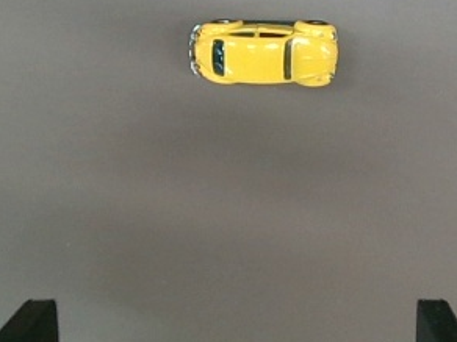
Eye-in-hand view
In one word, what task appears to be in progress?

Grasping

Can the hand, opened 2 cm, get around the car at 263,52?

no

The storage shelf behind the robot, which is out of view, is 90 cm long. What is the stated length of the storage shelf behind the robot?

90 cm

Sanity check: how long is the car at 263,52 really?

10.8 cm

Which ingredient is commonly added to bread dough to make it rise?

Yeast

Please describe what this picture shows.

A yellow toy car is seen from above on a plain grey surface, with two dark gripper fingers visible at the lower corners.

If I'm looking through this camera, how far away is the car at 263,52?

42.5 cm

